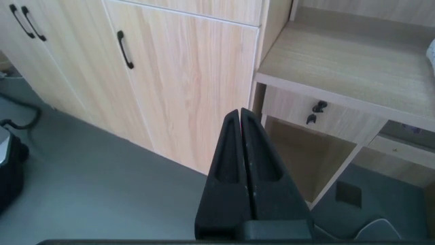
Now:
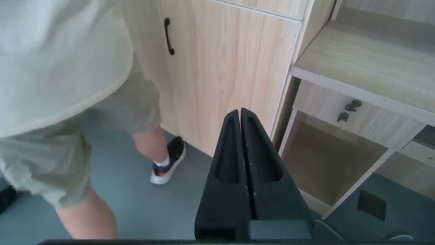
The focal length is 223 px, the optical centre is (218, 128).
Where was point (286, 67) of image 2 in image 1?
[250, 74]
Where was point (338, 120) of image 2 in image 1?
[307, 122]
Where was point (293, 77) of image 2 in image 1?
[258, 83]
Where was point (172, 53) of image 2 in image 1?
[131, 67]
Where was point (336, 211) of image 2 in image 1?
[317, 205]
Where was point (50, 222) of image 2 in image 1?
out of view
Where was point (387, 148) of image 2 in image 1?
[355, 144]
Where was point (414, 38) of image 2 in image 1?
[368, 34]
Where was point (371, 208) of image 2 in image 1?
[348, 198]
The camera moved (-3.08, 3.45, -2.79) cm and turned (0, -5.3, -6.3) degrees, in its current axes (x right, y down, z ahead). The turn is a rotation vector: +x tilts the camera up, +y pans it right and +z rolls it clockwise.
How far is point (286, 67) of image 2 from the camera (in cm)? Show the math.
Same point in image 1: (250, 74)
Lens distortion: small
Corrected for the turn = (250, 74) rotated by (0, 5.3, 6.3) degrees = (277, 78)
Disparity in y = 78 − 67 = 11 px
Pixels from centre = 78 − 128 = -50 px
Depth = (focal length × move down − pixels from centre × move ahead) ÷ disparity = (223 × 3.45 − (-50) × (-2.79)) ÷ 11 = (769.35 − 139.5) ÷ 11 = 629.85 ÷ 11 = 57.3 cm
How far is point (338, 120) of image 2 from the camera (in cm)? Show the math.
Same point in image 1: (307, 122)
Lens distortion: small
Corrected for the turn = (307, 122) rotated by (0, 5.3, 6.3) degrees = (332, 133)
Disparity in y = 133 − 120 = 13 px
Pixels from centre = 133 − 128 = 5 px
Depth = (focal length × move down − pixels from centre × move ahead) ÷ disparity = (223 × 3.45 − 5 × (-2.79)) ÷ 13 = (769.35 − (-13.95)) ÷ 13 = 783.3 ÷ 13 = 60.3 cm
